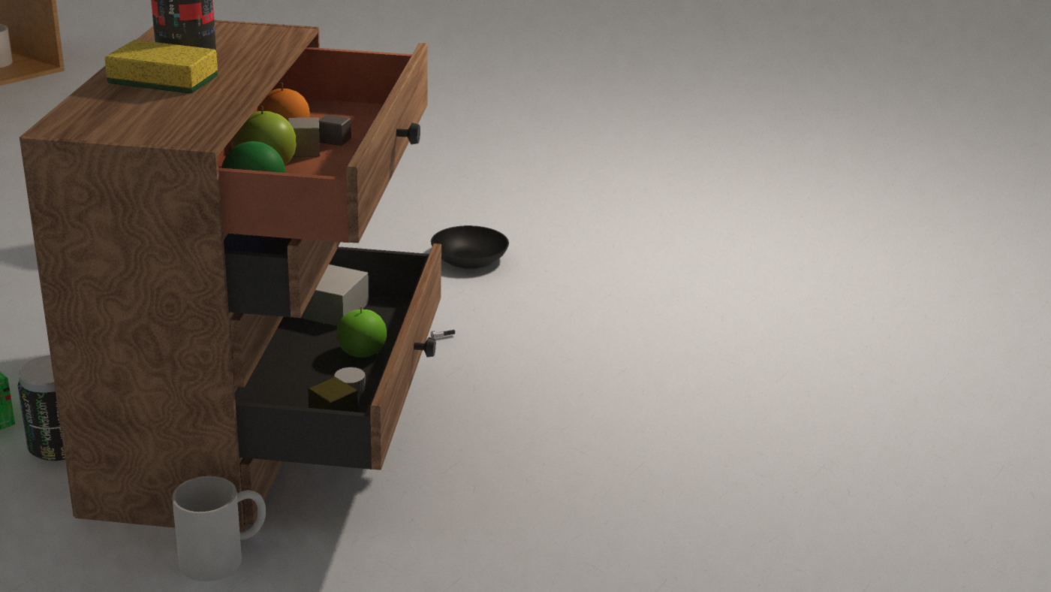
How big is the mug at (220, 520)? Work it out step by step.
Physical span ≈ 12.1 cm
Opposite edges: (216, 476), (226, 576)
Span in the image = √((226 − 216)² + (576 − 476)²) = 100 px
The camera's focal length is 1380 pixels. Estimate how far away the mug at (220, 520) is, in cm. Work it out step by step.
Distance = focal length × physical span ÷ span in the image = 1380 × 12.1 ÷ 100 = 167.0 cm
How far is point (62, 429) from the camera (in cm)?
170.5
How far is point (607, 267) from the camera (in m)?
2.46
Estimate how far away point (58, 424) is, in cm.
184.7
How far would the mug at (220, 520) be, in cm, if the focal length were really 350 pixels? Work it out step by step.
Distance = focal length × physical span ÷ span in the image = 350 × 12.1 ÷ 100 = 42.4 cm
